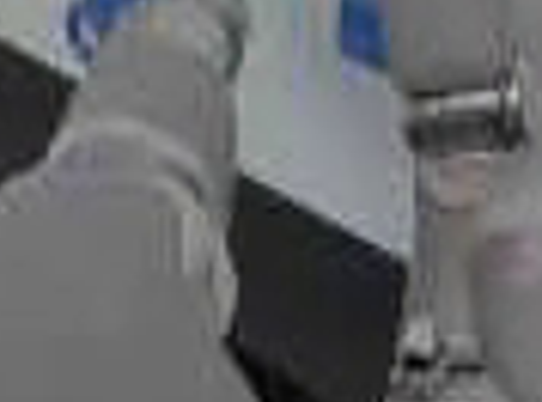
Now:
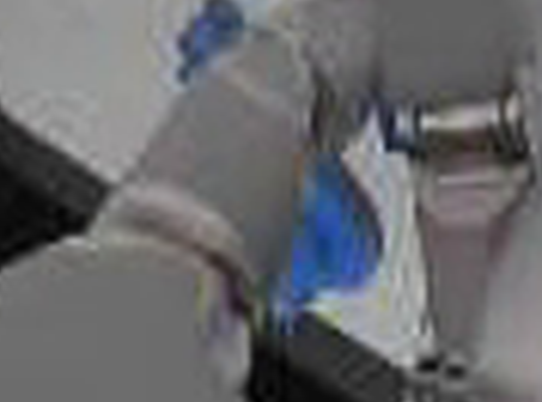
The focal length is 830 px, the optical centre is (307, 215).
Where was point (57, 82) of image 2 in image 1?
out of view
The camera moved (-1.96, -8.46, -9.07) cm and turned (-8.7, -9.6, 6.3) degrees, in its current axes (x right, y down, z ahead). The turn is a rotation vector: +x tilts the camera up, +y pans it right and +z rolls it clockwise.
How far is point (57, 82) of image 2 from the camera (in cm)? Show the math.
Same point in image 1: out of view, so can't triangulate
Depth by eye ≈ 32.8 cm
